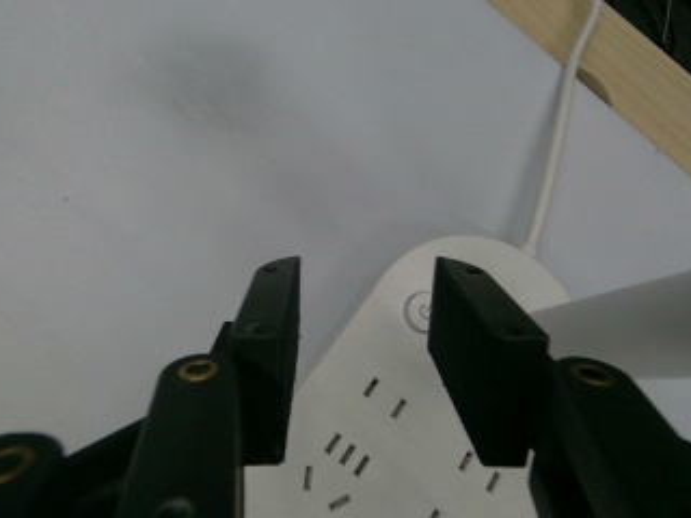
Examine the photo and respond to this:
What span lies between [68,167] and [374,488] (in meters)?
0.185

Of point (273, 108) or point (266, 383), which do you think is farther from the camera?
point (273, 108)

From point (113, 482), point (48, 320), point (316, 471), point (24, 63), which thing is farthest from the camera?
point (24, 63)

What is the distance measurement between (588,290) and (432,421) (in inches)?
4.70

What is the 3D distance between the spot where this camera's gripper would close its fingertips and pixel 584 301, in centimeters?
6.9

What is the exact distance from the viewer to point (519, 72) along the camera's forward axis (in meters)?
0.272

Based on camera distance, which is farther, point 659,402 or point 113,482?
point 659,402

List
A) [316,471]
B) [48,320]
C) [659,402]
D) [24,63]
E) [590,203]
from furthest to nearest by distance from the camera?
1. [590,203]
2. [659,402]
3. [24,63]
4. [48,320]
5. [316,471]

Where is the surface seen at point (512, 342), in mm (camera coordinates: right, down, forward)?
(26, 13, 74)

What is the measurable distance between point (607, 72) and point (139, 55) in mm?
281

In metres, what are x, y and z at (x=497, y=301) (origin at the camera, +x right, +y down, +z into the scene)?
(0.028, 0.008, 0.087)

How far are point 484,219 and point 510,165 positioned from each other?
0.037 m

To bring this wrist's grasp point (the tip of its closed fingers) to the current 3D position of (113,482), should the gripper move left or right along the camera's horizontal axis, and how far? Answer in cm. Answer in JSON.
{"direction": "left", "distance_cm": 3.5}

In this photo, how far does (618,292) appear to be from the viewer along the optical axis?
127 mm

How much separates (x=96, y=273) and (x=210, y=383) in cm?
15.4

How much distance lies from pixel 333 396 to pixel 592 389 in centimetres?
11.7

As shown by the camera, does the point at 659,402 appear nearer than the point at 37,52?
No

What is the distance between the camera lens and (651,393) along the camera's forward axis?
9.20 inches

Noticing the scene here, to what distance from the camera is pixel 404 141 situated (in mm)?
243

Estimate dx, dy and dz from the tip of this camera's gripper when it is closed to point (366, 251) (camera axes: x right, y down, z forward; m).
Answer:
(0.007, -0.010, 0.109)

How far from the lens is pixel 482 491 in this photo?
17.6 cm

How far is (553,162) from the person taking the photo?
25.0 centimetres

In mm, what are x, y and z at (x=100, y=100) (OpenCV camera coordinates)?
(-115, -75, 213)

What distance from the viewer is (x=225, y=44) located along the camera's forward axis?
23.5 centimetres

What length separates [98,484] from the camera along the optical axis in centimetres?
6.3

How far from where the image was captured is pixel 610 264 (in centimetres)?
25.0

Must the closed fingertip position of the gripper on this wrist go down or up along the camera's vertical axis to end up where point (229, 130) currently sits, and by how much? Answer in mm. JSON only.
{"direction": "up", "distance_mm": 68}
